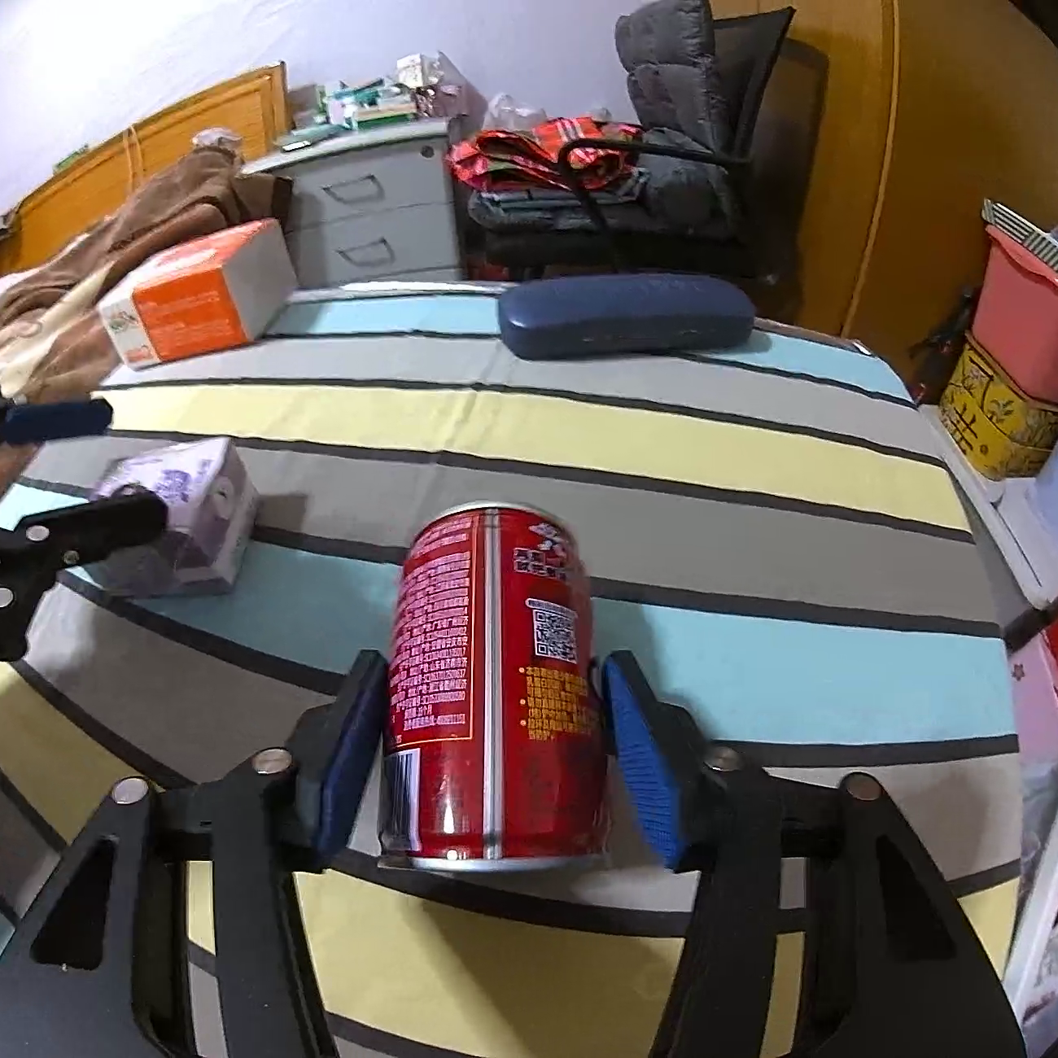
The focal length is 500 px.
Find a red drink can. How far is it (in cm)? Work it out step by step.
Position in the image: (494, 652)
Edge pixels: (388, 684), (594, 690)
Span in the image = sqrt((594 - 388)**2 + (690 - 684)**2) = 206 px
Actual span ~ 4.5 cm
Distance = focal length * actual span / span in the image = 500 * 4.5 / 206 = 10.9 cm
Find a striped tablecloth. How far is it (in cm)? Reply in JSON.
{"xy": [706, 456], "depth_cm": 19.5}
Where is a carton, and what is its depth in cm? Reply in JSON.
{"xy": [201, 530], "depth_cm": 15.6}
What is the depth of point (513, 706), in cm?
9.4
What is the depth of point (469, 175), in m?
0.577
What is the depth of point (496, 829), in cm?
8.1
